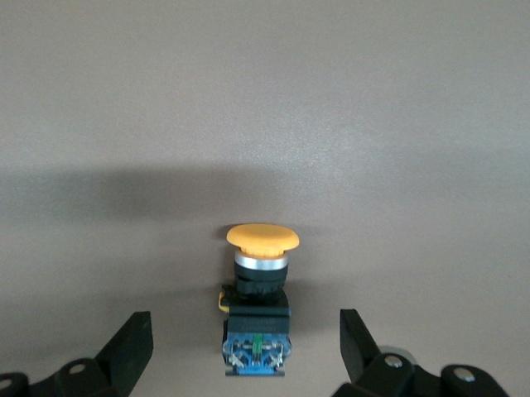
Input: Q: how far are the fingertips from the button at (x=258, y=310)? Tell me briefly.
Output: Measured from the fingertips, the button at (x=258, y=310) is 0.9 cm away.
